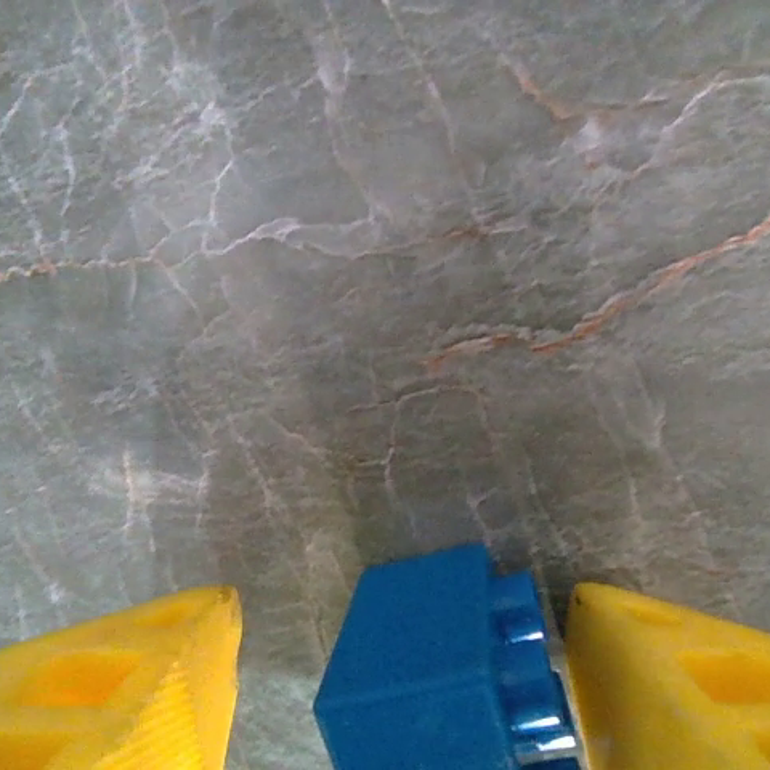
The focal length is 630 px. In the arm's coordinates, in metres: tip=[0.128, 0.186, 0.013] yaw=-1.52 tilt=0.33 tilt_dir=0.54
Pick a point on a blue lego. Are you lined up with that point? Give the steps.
Blue lego: at (440, 680)
Going straight down, the gripper lands at: (405, 615)
Gap right in the image ≈ 0.007 m
Gap up in the image ≈ 0.006 m (as if seen from straight overhead; perspective puts the point's pixel below the landing spot)
Image right, in the arm's axes = (cos(yaw), sin(yaw)) = (cos(-1.52), sin(-1.52)) = (0.051, -0.999)
Image up, in the arm's axes = (-sin(yaw), cos(yaw)) = (0.999, 0.051)
Move = gap right × image right + gap up × image up = 0.007 × (0.051, -0.999) + 0.006 × (0.999, 0.051) = (0.006, -0.007) m
Target = tip + move = (0.128, 0.186) + (0.006, -0.007) = (0.134, 0.179) m
Length of the move = √(0.006² + (-0.007)²) = 0.009 m
Lined up (within 0.02 m)? 0.009 < 0.02, so yes
